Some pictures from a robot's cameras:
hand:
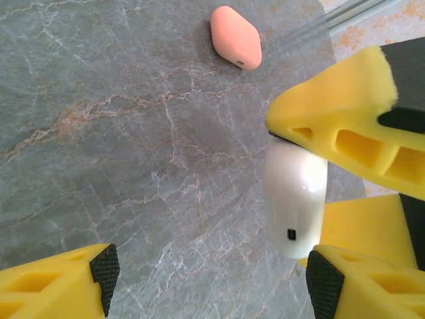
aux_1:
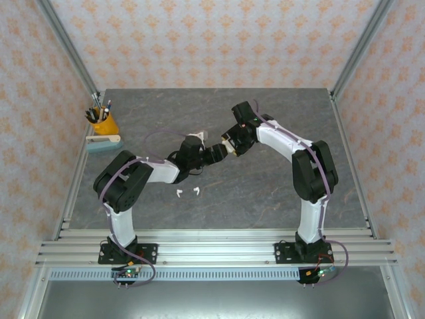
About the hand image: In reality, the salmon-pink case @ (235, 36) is 0.060m wide.
